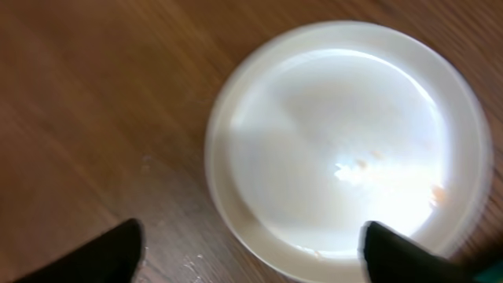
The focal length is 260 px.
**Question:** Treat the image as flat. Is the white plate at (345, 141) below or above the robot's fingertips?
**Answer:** Above.

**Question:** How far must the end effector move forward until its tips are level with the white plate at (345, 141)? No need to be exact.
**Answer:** 11 cm.

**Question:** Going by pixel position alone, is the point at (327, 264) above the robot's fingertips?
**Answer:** No.

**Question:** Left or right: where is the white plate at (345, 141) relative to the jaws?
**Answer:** Right.

